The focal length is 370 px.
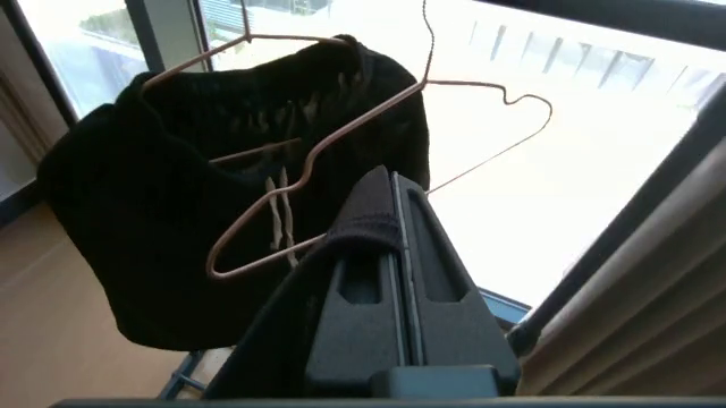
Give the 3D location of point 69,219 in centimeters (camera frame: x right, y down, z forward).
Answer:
(-28.4, 1.7, 35.6)

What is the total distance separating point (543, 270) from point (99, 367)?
149.3 centimetres

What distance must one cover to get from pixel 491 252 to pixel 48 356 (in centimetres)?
148.7

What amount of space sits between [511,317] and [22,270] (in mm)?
1786

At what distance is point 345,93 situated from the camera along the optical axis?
0.429 m

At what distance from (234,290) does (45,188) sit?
0.259 m

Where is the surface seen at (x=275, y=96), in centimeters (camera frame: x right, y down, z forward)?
(-9.6, -11.9, 41.6)

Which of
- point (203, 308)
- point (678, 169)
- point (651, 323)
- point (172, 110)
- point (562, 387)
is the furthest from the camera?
point (562, 387)

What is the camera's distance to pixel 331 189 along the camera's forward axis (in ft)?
1.719

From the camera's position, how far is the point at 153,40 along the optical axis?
41.29 inches

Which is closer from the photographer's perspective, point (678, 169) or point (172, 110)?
point (678, 169)

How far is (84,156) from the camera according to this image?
33.0 centimetres

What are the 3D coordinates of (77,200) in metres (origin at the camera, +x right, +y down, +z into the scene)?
(-0.267, -0.002, 0.345)

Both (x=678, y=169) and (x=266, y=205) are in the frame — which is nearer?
(x=678, y=169)

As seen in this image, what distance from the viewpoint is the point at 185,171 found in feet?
1.203

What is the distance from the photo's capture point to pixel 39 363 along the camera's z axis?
1114 millimetres

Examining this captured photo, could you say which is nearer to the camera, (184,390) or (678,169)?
(678,169)

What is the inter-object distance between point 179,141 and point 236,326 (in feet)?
1.191

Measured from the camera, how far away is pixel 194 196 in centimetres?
38.7

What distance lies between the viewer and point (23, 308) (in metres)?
1.213

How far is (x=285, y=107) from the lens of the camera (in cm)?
42.4

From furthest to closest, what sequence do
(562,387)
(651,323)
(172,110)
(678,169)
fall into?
(562,387), (651,323), (172,110), (678,169)

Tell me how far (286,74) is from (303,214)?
0.638 ft
